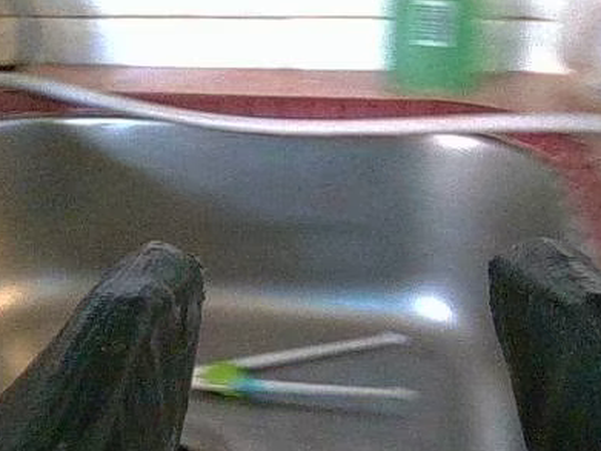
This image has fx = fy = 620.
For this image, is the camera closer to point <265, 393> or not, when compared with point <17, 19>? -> yes
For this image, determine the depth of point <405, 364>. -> 39.3cm
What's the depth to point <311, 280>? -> 42.4cm
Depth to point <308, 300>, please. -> 42.7cm
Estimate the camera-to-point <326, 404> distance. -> 37.7cm
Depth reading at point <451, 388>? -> 37.1cm
